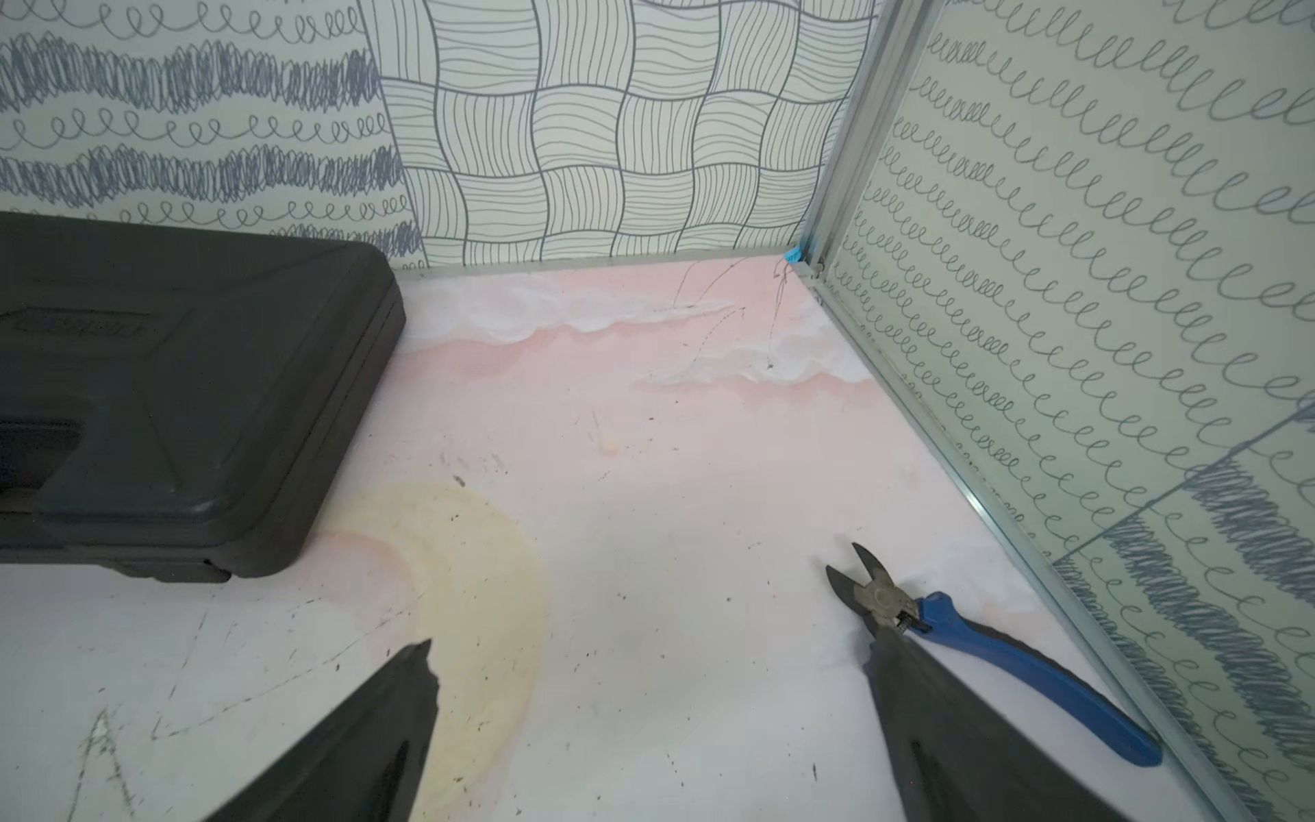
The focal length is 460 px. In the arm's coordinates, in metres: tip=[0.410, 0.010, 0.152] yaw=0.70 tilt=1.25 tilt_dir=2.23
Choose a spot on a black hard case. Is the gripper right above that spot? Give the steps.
Black hard case: at (179, 399)
Where the gripper would land: (618, 780)
Error right in the image ≈ -0.201 m
Error up in the image ≈ 0.111 m
Image right, in the arm's axes = (cos(yaw), sin(yaw)) = (cos(0.70), sin(0.70)) = (0.765, 0.644)
Image up, in the arm's axes = (-sin(yaw), cos(yaw)) = (-0.644, 0.765)
Move = error right × image right + error up × image up = -0.201 × (0.765, 0.644) + 0.111 × (-0.644, 0.765) = (-0.225, -0.045) m
Target = tip + move = (0.410, 0.010) + (-0.225, -0.045) = (0.185, -0.035) m
Length of the move = √((-0.225)² + (-0.045)²) = 0.229 m
Lined up (within 0.02 m)? 0.229 ≥ 0.02, so no
